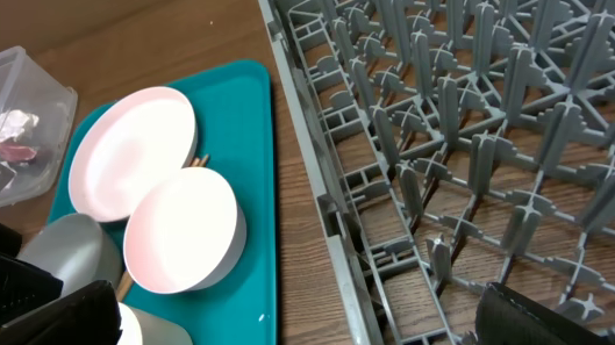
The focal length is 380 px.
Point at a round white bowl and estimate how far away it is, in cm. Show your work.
Pixel: (137, 145)
Edges: (72, 203), (188, 101)
Apparent size = sqrt((188 - 72)^2 + (203 - 101)^2) = 154 px
Physical size ≈ 18.6 cm
Depth = focal length * physical size / apparent size = 380 * 18.6 / 154 = 45.9 cm
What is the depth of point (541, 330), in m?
0.071
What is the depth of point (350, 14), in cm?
41.9
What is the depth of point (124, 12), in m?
0.660
